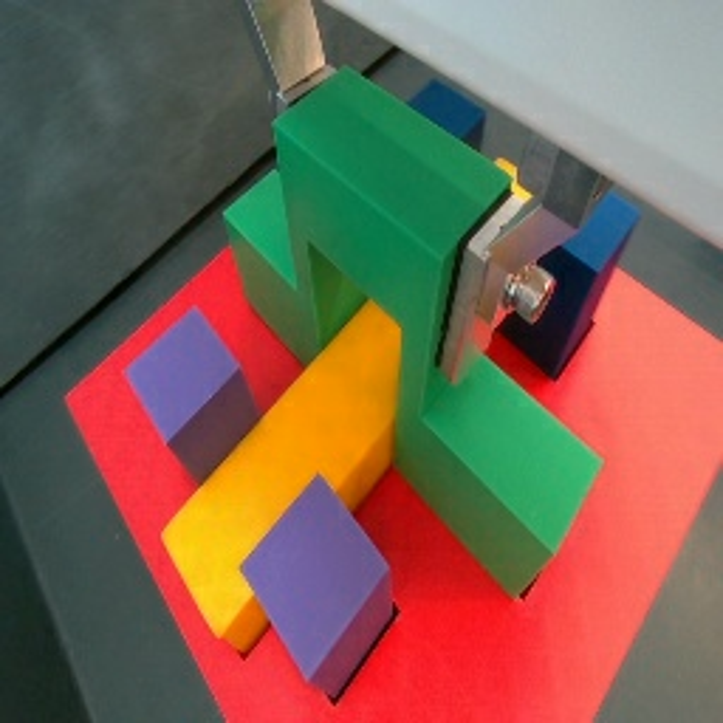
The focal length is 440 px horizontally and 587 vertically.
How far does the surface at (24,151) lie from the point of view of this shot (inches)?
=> about 11 in
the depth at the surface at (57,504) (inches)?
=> about 10 in
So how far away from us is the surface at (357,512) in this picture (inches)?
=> about 7 in
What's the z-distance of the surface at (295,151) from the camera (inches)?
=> about 5 in
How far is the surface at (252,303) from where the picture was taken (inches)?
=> about 9 in
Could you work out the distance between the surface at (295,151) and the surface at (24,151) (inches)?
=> about 10 in
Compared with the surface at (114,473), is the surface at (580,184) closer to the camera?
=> yes
